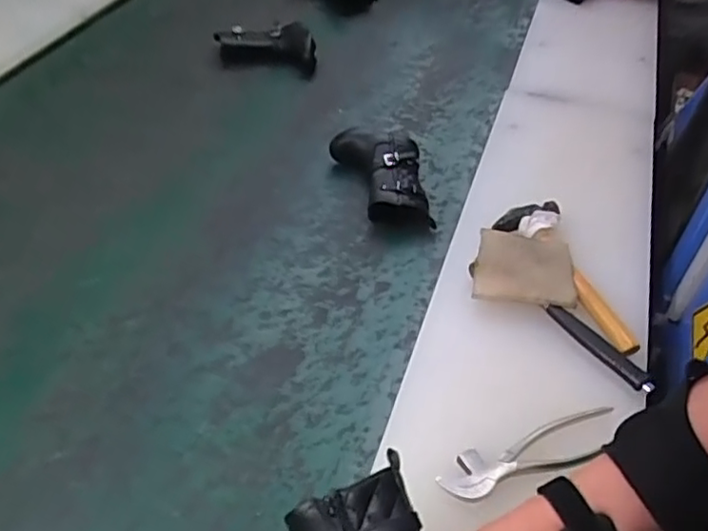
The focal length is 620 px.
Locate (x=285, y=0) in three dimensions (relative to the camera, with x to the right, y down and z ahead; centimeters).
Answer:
(-16.0, -61.6, 145.0)

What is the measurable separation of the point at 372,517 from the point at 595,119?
86.6 cm

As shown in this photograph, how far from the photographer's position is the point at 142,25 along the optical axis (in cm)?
135.1

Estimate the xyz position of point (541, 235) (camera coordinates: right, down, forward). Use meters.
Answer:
(0.236, -0.038, 0.774)

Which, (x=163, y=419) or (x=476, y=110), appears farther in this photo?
(x=476, y=110)

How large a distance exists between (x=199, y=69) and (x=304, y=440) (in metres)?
0.799

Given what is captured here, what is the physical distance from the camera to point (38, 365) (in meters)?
0.715

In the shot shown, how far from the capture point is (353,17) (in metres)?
1.387

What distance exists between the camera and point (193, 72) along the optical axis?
1164 millimetres

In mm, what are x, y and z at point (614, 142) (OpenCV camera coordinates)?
(458, -217, 1080)

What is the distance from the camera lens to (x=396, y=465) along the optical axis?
1.421 ft

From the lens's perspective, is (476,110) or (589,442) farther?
(476,110)

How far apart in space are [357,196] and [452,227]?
156 millimetres

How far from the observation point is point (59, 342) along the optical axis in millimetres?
741

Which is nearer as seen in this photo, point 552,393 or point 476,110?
point 552,393

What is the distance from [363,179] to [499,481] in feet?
1.741

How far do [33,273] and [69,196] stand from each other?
0.133 meters

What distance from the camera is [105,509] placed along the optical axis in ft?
1.964

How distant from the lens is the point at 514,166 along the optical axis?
3.540 ft

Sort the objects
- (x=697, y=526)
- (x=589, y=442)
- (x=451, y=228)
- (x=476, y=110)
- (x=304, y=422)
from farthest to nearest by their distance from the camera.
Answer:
(x=476, y=110)
(x=451, y=228)
(x=304, y=422)
(x=589, y=442)
(x=697, y=526)

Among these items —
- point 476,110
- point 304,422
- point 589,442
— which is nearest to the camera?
point 589,442

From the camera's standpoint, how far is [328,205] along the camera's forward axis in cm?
93.9

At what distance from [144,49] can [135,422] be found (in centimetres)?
85.9
